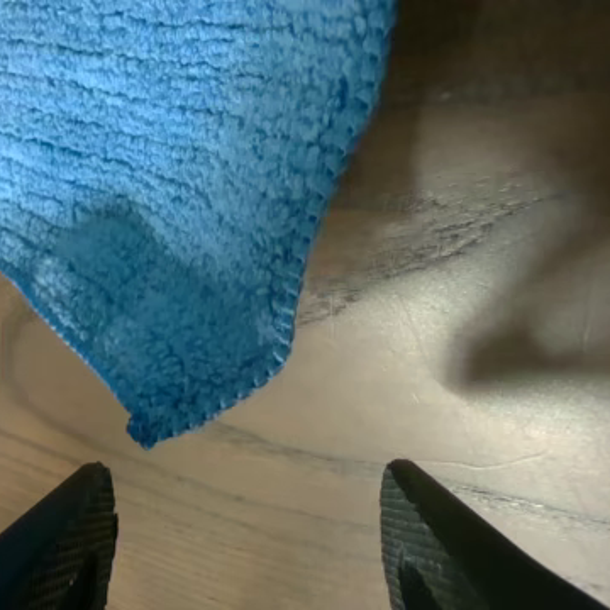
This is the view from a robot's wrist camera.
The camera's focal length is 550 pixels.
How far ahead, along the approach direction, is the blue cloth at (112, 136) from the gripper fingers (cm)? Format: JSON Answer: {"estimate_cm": 4.8}
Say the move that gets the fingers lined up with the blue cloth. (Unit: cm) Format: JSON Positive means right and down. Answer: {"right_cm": -2.7, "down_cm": -5.5}
